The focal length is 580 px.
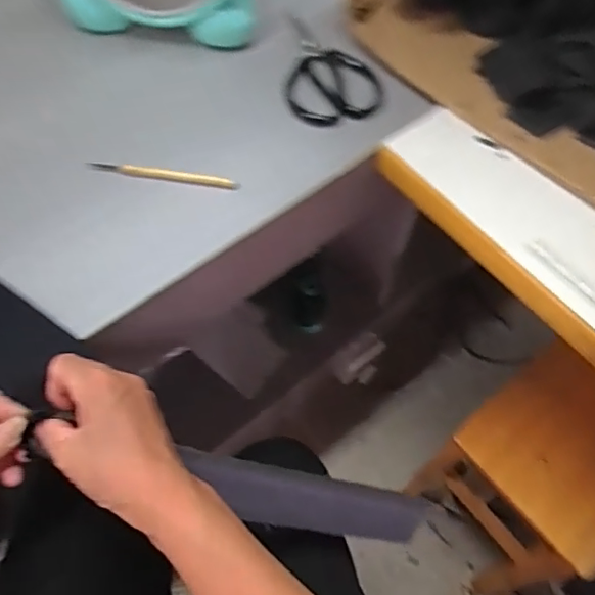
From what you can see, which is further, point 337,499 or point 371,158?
point 371,158

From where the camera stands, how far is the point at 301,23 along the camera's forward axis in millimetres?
708

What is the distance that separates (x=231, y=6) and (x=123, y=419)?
1.535 feet

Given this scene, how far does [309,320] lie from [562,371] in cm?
43.1

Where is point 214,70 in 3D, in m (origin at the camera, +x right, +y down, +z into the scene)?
(-0.095, -0.260, 0.667)

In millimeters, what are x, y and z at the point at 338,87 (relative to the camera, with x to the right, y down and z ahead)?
(45, -228, 632)

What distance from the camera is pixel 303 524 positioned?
497mm

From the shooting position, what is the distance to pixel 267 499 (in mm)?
475

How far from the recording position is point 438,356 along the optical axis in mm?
1325

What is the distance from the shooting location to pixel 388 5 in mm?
678

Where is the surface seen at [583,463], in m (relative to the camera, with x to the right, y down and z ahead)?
(0.373, 0.217, 0.761)

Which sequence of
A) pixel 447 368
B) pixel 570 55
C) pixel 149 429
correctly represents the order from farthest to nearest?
pixel 447 368, pixel 570 55, pixel 149 429

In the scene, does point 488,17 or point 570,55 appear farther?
point 488,17

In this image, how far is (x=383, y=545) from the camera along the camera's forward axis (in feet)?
3.56

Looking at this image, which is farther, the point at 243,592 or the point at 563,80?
the point at 563,80

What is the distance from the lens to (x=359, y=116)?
0.62 metres

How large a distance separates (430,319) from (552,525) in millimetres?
636

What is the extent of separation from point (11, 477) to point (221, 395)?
61.0 cm

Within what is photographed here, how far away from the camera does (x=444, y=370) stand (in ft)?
3.99

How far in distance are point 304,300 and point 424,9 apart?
1.681 ft

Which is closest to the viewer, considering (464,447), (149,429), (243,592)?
(243,592)

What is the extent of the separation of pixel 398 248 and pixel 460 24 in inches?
13.45

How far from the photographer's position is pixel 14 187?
59.1 cm
